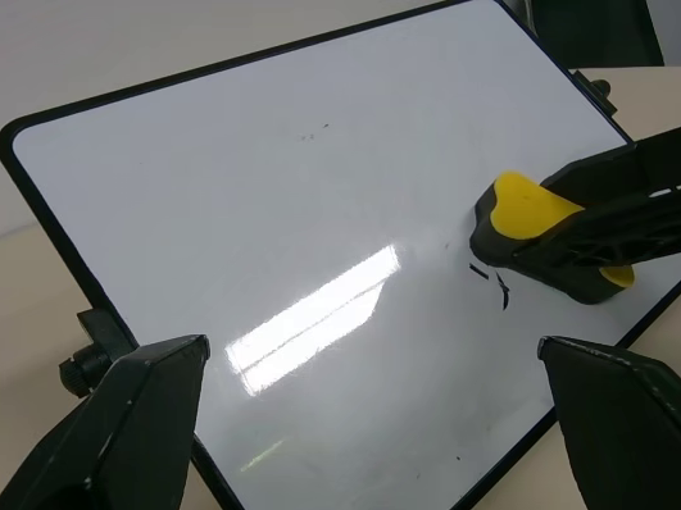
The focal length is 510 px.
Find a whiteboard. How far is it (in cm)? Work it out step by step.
Location: (273, 205)
Opposite edges: (242, 65), (518, 440)
Size in the image = √((518 − 242)² + (440 − 65)²) = 466 px
True size ≈ 19.3 cm
Depth = focal length × true size ÷ size in the image = 510 × 19.3 ÷ 466 = 21.1 cm
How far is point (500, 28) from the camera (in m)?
0.29
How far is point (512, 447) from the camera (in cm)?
18.4
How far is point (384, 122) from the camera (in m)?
0.23
